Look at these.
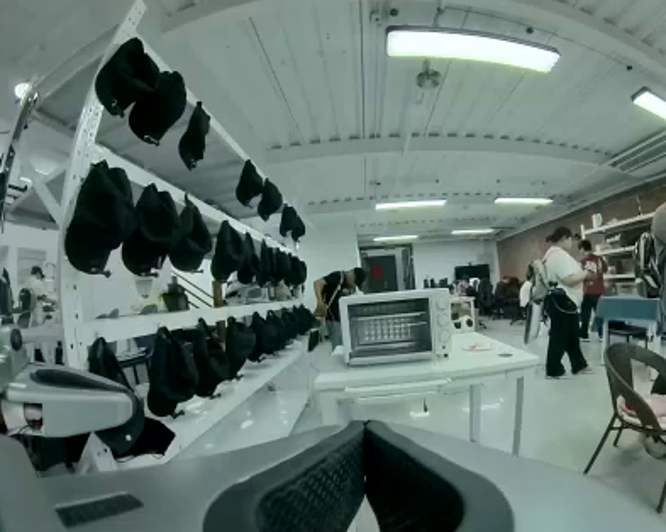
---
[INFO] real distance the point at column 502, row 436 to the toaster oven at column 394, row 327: 4.3 feet.
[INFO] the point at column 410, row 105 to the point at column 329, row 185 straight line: 7.9 feet.
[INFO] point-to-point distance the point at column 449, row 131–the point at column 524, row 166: 5.7 feet.
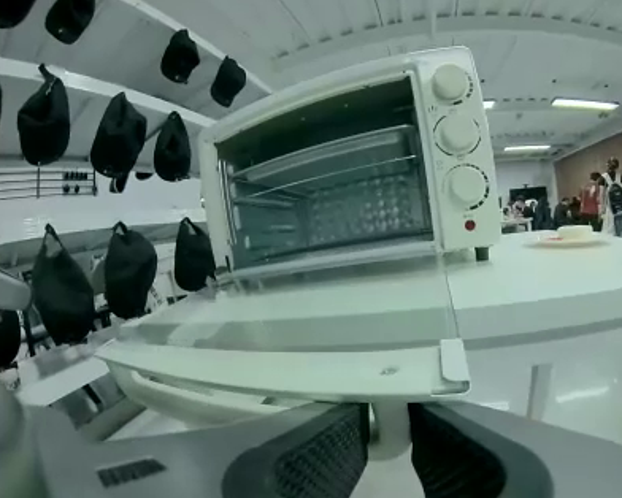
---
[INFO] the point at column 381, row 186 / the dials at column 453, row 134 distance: 0.9 feet.
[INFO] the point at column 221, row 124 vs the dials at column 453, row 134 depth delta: 0.5 feet.
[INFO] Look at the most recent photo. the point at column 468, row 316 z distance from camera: 0.4 feet.
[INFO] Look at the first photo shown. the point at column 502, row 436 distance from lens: 4.1 feet.
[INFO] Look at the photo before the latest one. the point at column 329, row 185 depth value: 14.3 feet.
